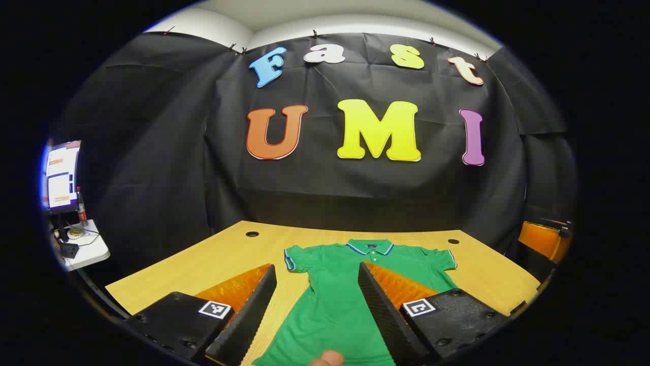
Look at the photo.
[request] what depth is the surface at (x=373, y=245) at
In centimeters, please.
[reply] 46.8 centimeters
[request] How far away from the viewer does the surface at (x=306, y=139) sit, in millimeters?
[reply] 621 millimeters
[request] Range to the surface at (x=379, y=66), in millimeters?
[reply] 525 millimeters
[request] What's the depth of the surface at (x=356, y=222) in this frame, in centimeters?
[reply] 62.3 centimeters
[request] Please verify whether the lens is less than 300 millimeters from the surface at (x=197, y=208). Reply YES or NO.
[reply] NO
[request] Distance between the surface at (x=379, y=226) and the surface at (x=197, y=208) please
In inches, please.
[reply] 34.6 inches
